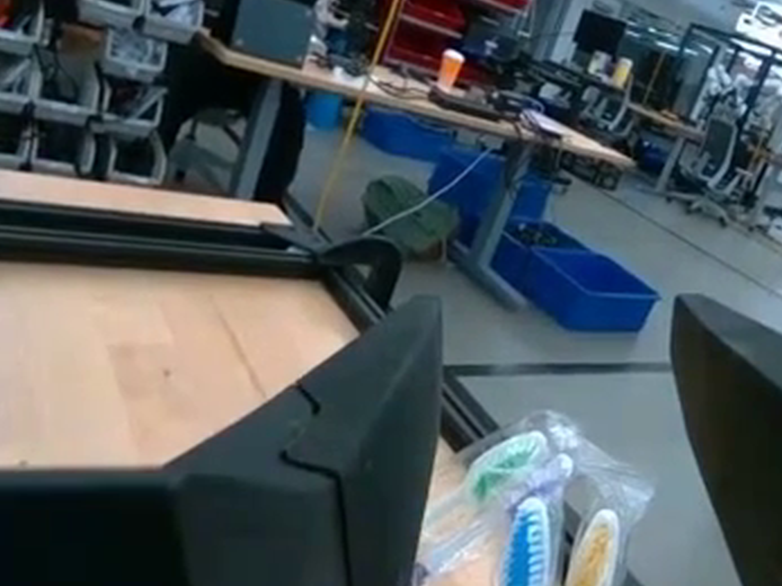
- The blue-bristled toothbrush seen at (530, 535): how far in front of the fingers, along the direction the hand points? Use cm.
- 7 cm
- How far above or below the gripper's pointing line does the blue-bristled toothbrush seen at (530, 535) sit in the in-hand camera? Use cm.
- Down: 12 cm
